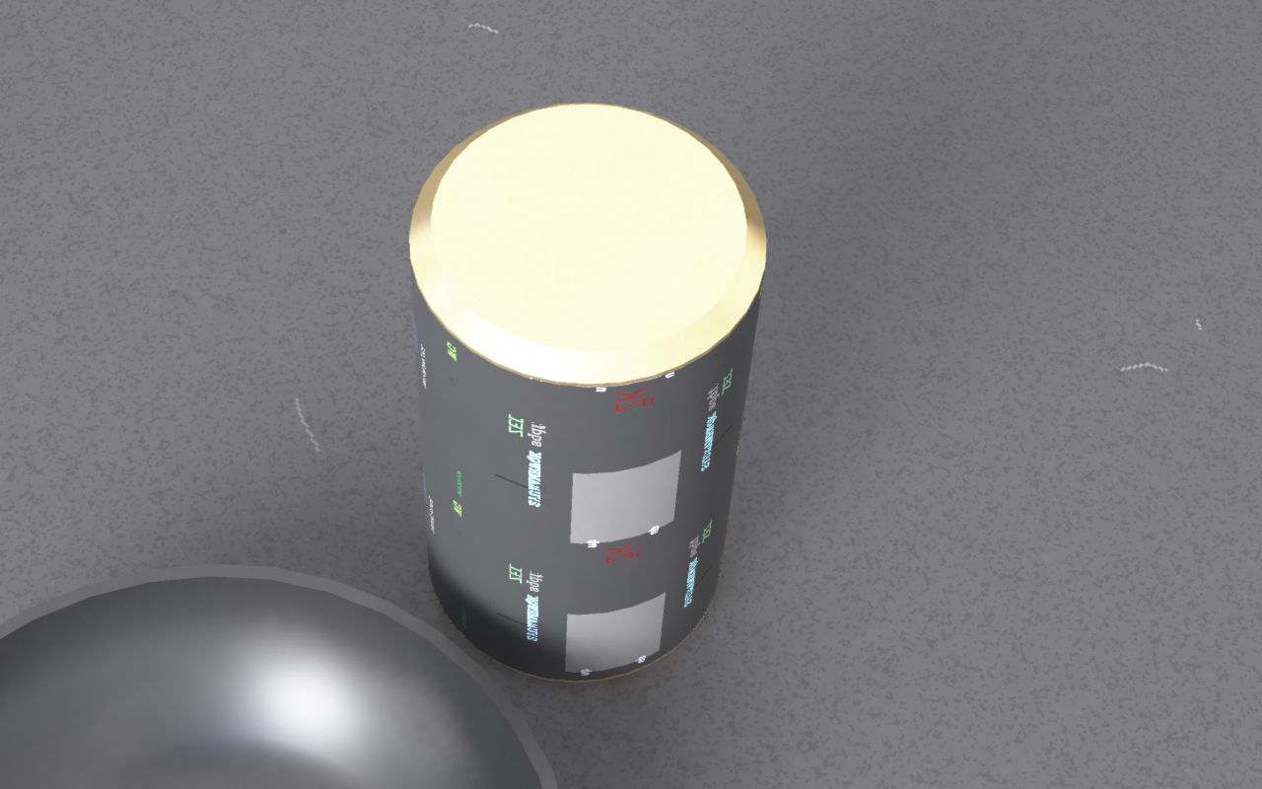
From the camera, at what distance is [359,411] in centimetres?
54.4

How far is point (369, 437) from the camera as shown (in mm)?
540

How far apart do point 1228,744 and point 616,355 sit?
0.606 ft

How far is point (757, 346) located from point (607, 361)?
0.513 feet

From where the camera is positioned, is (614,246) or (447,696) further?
(447,696)

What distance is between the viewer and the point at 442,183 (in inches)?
16.80

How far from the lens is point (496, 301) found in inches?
16.22

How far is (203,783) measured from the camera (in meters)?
0.484

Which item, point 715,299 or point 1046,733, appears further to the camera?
point 1046,733

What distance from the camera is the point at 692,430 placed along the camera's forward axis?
1.419 feet

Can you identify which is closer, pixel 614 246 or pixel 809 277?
pixel 614 246

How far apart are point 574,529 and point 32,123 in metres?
0.222

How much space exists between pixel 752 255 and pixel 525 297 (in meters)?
0.043

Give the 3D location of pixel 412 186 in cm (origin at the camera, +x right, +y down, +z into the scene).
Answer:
(-5.5, -5.2, 58.3)

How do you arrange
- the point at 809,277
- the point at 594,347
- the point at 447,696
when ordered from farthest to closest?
1. the point at 809,277
2. the point at 447,696
3. the point at 594,347

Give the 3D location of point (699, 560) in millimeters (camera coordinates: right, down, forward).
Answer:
(14, 35, 482)

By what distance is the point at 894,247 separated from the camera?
57.9 centimetres

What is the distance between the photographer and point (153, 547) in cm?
52.1

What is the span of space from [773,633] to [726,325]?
121mm

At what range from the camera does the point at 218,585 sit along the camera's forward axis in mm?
477

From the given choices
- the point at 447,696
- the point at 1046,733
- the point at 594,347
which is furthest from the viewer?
the point at 1046,733

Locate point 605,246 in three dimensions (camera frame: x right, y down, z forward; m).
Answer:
(-0.005, -0.027, 0.420)

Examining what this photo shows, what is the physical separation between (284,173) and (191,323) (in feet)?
0.168
